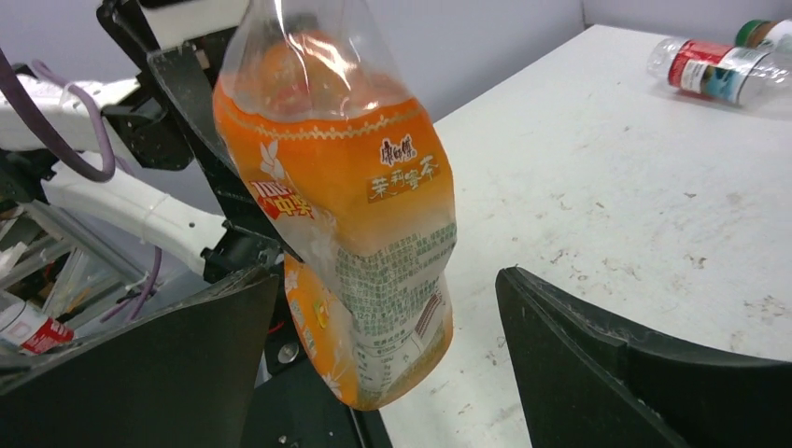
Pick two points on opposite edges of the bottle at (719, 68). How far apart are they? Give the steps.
Physical size ≈ 6.5 cm
Edge pixels: (714, 98), (723, 45)
Apparent size = √((723 - 714)² + (98 - 45)²) = 54 px
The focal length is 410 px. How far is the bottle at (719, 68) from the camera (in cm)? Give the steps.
Depth = focal length × physical size / apparent size = 410 × 6.5 / 54 = 49.4 cm
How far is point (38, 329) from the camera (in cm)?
63.8
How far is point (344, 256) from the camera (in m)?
0.12
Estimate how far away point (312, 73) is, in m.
0.10
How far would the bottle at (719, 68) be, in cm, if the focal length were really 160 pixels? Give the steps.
Depth = focal length × physical size / apparent size = 160 × 6.5 / 54 = 19.3 cm
